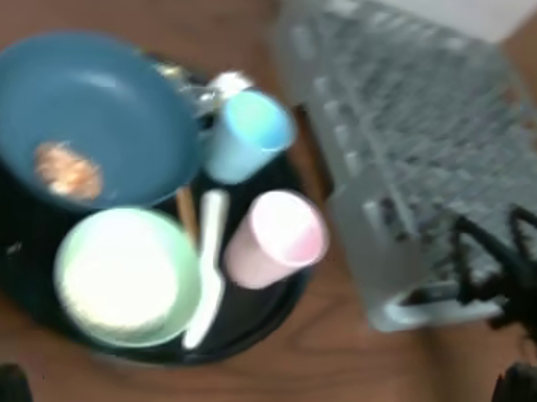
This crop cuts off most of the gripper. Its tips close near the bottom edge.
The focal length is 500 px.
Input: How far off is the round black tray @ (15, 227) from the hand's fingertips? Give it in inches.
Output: 15.0 inches away.
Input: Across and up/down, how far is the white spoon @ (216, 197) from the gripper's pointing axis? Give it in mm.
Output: To center the white spoon @ (216, 197) on the tool axis, the gripper moves 53 millimetres left and 144 millimetres down.
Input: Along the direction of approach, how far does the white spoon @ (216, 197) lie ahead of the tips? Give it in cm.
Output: 41.4 centimetres more.
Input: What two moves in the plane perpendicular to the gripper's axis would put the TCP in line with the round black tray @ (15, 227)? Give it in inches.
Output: It's 8.3 inches left and 4.7 inches down in the gripper's frame.
